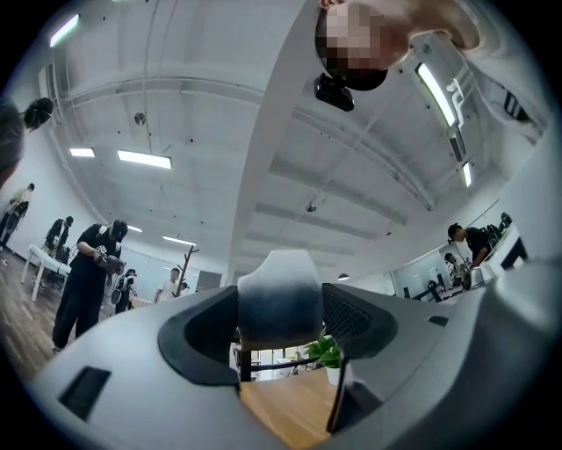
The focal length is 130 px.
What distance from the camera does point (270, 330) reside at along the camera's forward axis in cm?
8.5

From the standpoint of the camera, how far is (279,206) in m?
4.01

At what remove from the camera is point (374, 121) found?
1.64 m

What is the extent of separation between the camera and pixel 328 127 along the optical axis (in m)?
1.85

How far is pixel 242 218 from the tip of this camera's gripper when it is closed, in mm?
1621

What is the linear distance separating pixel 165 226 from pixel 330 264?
29.402 feet

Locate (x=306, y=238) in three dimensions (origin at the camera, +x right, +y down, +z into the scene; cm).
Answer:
(106.2, 63.6, 551.2)

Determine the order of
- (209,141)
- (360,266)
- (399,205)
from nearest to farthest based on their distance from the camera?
(209,141)
(399,205)
(360,266)

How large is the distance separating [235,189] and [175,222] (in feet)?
11.20

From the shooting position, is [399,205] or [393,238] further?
[393,238]

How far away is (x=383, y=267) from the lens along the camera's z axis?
5920 mm

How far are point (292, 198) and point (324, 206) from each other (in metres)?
1.07

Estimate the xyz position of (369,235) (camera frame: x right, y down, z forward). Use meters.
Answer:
(3.984, 0.521, 5.336)

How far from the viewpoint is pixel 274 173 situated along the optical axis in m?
2.79

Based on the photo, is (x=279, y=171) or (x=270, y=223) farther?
(x=270, y=223)

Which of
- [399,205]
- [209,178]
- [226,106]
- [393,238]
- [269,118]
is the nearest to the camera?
[269,118]

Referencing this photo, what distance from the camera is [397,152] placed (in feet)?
6.88

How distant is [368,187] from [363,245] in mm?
4159

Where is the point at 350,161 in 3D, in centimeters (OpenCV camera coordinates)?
(156.9, -140.0, 262.2)

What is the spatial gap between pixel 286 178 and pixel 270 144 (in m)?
2.07

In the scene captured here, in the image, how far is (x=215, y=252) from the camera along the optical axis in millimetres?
5831

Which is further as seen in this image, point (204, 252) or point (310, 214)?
point (204, 252)

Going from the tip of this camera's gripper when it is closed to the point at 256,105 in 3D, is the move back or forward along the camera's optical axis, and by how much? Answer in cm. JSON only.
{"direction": "forward", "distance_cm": 150.2}

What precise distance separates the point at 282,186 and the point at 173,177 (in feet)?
9.76

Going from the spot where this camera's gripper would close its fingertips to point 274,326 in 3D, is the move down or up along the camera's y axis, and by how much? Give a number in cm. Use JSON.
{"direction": "down", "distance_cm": 2.4}

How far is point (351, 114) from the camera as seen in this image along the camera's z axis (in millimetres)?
1655

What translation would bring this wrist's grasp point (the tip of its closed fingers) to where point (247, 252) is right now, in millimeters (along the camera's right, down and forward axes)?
(-1694, 1409, 6353)
